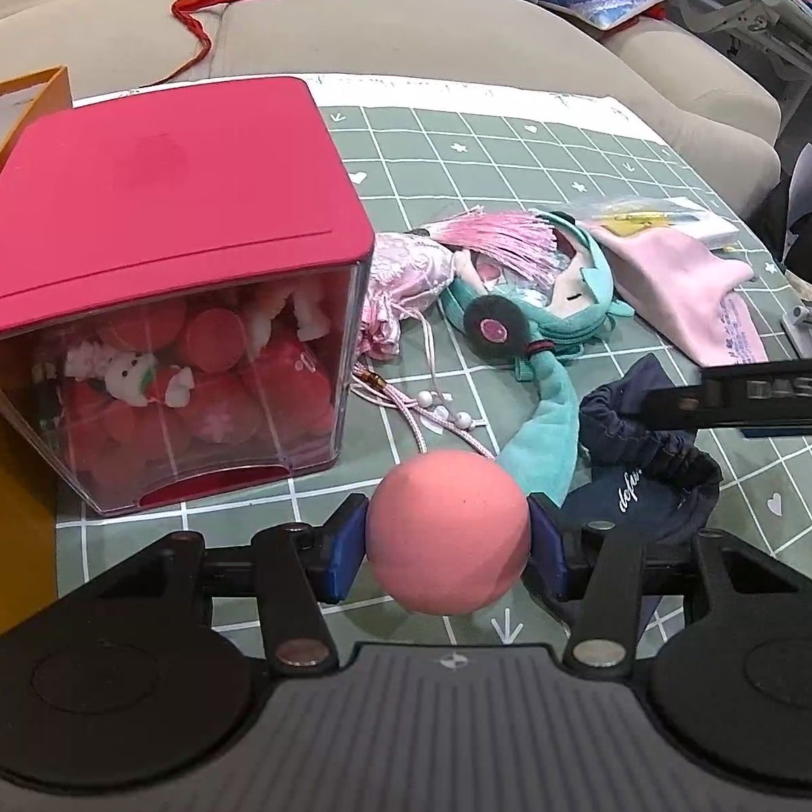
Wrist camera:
the pink foam ball @ (x=448, y=518) width estimate = 40 millimetres.
distance from camera to the pink foam ball @ (x=448, y=518) = 116 millimetres.
spatial distance the pink foam ball @ (x=448, y=518) to the red lid @ (x=154, y=194) = 113 millimetres.
